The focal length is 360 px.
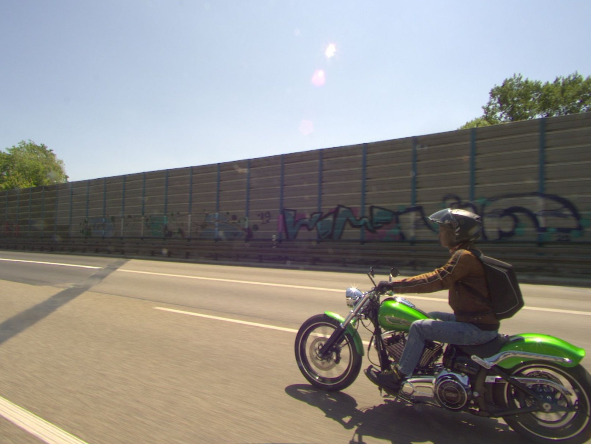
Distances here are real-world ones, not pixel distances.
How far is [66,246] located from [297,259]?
19.5 metres

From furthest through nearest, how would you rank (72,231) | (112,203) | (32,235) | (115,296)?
(32,235) → (72,231) → (112,203) → (115,296)

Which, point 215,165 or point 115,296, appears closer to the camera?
point 115,296

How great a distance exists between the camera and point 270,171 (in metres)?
17.7

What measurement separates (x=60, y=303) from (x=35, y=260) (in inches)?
475

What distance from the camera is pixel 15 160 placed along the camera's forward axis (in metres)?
47.8

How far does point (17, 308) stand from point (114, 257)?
505 inches

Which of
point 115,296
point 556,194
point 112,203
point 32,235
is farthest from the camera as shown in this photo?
point 32,235

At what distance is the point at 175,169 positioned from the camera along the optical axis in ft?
68.7

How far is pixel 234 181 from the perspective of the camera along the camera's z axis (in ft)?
61.7

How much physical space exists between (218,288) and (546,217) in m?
10.7

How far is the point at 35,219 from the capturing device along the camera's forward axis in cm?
2838

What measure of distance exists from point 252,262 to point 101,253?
1079cm

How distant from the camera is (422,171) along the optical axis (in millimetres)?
14215

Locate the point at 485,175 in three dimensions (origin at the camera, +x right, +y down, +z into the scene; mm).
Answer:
(6656, -1550, 13156)

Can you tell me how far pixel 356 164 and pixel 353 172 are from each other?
14.0 inches

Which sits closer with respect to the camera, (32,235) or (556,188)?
(556,188)

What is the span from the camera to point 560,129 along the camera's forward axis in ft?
40.1

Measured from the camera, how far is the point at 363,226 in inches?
597

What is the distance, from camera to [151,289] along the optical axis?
9.01 m

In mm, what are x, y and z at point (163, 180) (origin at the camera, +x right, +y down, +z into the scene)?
(-7909, -2415, 21372)

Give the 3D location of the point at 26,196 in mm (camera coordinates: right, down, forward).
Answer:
(-22624, -2059, 29302)

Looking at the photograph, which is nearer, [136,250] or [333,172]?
[333,172]
